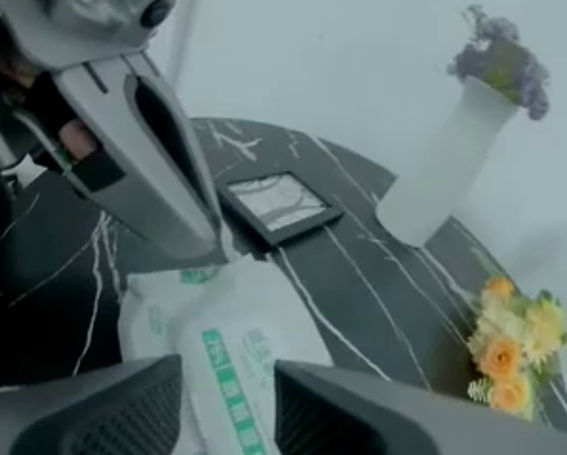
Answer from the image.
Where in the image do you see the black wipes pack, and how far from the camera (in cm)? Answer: No black wipes pack visible
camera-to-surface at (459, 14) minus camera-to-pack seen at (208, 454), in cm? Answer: ~33.9 centimeters
